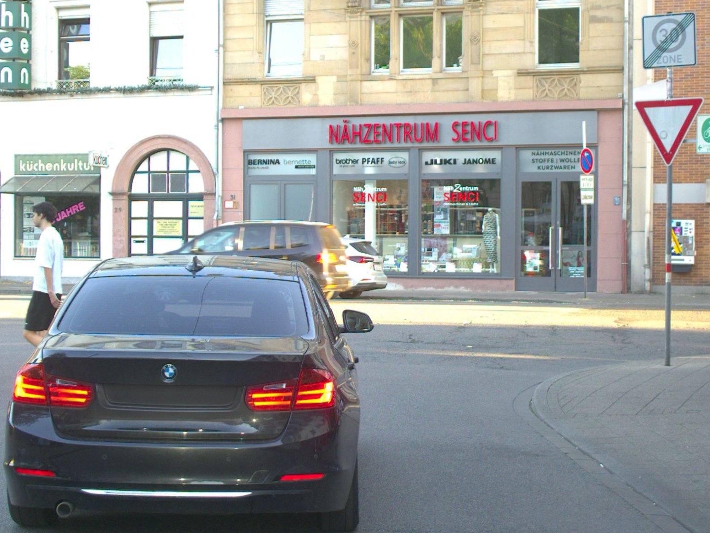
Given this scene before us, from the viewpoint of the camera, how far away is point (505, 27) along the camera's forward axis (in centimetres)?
3855

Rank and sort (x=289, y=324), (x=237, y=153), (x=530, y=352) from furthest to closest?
(x=237, y=153), (x=530, y=352), (x=289, y=324)

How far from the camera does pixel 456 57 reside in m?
39.1

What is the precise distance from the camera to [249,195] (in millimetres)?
41021

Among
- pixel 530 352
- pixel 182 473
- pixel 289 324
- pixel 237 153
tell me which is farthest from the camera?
pixel 237 153

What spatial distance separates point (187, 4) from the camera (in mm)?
41806

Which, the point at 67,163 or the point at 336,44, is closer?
the point at 336,44

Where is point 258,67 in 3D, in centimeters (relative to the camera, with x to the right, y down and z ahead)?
(-253, -518, 4087)

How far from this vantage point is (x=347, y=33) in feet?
131

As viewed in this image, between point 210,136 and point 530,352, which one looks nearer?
point 530,352

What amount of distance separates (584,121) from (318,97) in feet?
22.9

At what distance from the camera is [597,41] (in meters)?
37.8

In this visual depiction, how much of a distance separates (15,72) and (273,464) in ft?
120

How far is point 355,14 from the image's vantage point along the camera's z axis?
39917mm

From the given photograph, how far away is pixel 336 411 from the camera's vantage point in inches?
287

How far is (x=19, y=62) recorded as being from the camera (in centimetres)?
4217

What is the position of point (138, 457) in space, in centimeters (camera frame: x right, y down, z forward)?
(-98, 86, 707)

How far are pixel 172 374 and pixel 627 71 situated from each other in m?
31.9

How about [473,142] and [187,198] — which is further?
[187,198]

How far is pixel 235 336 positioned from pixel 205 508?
856 mm

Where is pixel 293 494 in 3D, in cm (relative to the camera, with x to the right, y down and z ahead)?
(-28, 102, 705)

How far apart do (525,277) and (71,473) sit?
3185 cm

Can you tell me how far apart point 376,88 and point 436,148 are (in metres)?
2.20
